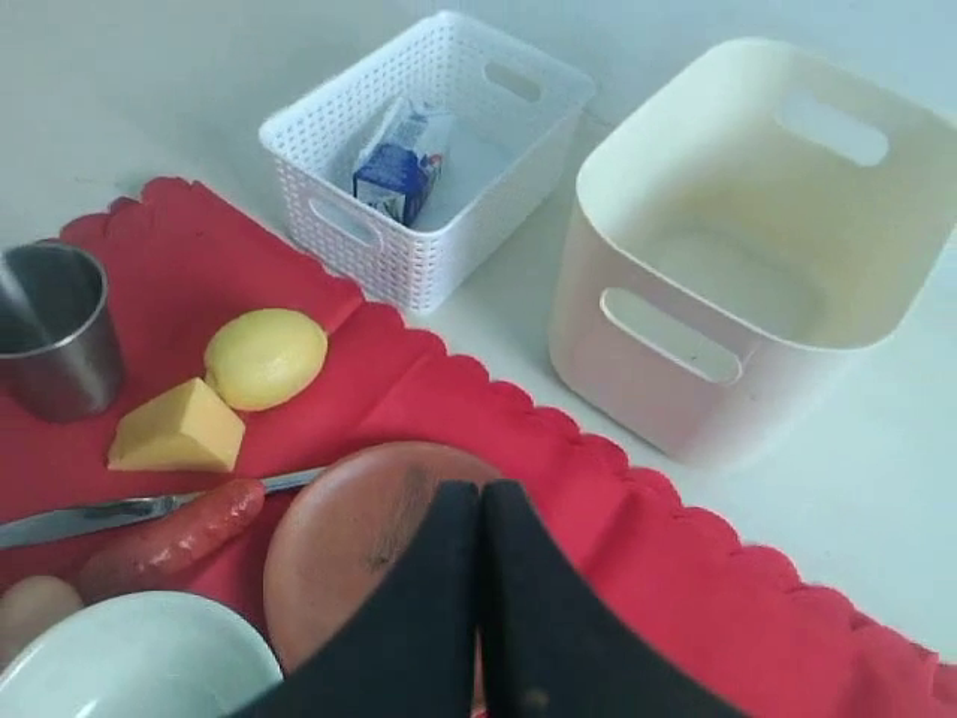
the lemon @ (263, 358) width, estimated ... 67 mm
the cheese @ (184, 430) width (real) ... 46 mm
the cheese @ (184, 430) len ... 70 mm
distance from camera to the cheese @ (184, 430) ... 393 mm
